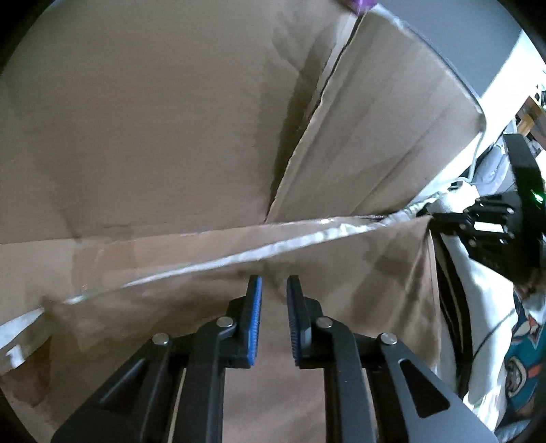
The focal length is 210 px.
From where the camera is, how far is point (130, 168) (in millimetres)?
125

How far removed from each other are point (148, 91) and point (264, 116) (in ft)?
0.248

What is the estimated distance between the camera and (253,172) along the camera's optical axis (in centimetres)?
16.1

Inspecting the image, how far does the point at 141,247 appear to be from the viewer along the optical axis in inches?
5.89

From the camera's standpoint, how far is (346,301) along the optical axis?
0.555ft

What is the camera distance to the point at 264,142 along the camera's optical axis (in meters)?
0.140

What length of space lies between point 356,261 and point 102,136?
0.781ft

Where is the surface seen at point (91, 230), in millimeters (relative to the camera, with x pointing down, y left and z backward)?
(3, 165, -139)

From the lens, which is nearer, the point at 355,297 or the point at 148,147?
the point at 148,147

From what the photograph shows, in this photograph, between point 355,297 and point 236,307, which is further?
point 355,297

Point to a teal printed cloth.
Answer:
[522,344]

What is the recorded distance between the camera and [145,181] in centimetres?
13.8

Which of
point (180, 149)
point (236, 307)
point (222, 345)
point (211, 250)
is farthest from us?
point (211, 250)

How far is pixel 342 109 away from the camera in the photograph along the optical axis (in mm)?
119

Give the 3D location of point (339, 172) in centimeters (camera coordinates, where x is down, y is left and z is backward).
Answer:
(-4.9, -5.9, -17.8)

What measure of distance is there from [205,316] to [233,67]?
16.2 centimetres

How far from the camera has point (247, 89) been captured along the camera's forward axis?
10.4cm

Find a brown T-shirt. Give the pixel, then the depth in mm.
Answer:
(358, 273), 187 mm

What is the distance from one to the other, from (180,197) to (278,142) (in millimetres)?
89
